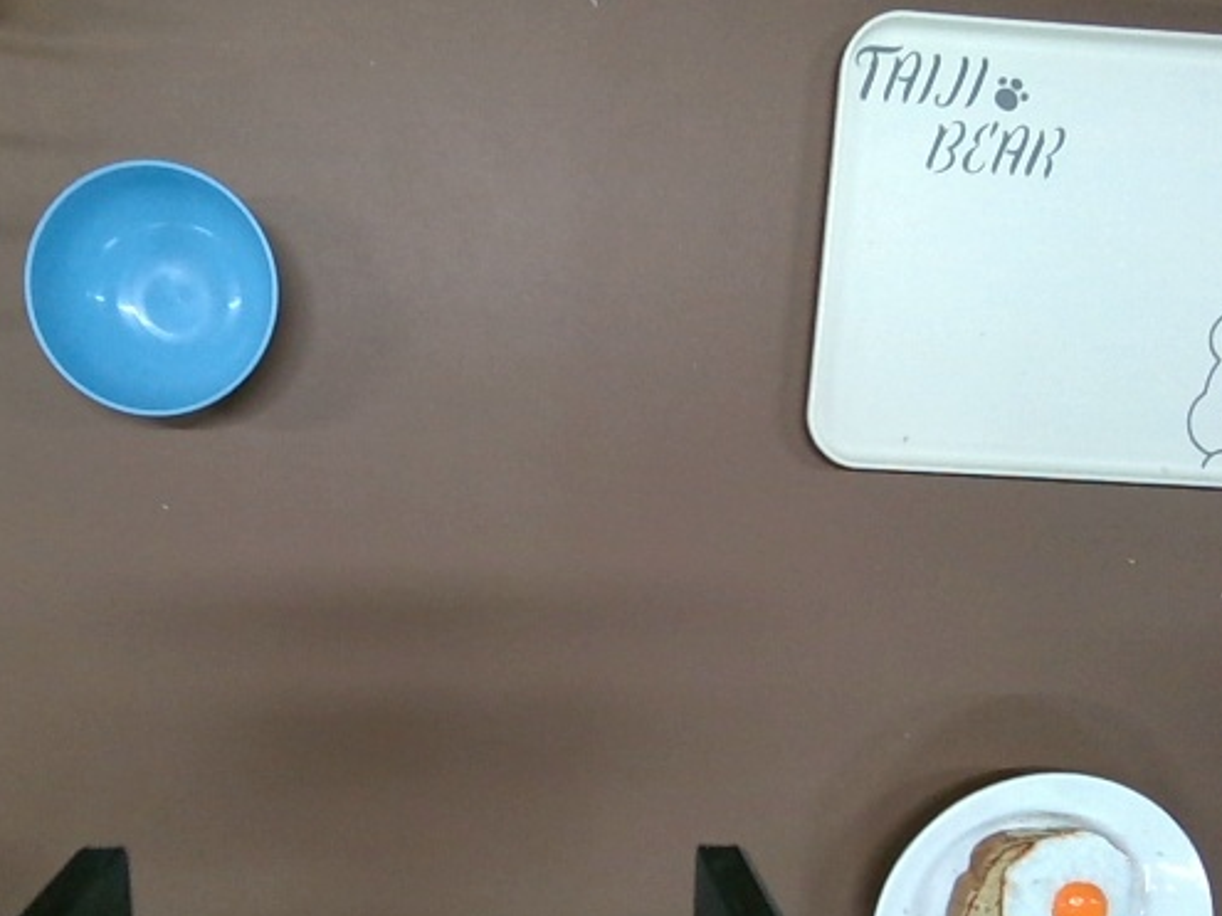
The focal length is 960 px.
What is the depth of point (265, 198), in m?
0.557
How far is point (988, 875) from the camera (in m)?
0.601
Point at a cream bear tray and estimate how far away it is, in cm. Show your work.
Location: (1043, 253)
Edge pixels: (1031, 474), (1055, 25)
Span in pixels = sqrt((1055 - 1031)**2 + (474 - 25)**2) = 450 px
Physical span ~ 26.5 cm
Distance = focal length * physical span / span in pixels = 960 * 26.5 / 450 = 56.5 cm
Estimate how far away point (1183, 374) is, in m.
0.586
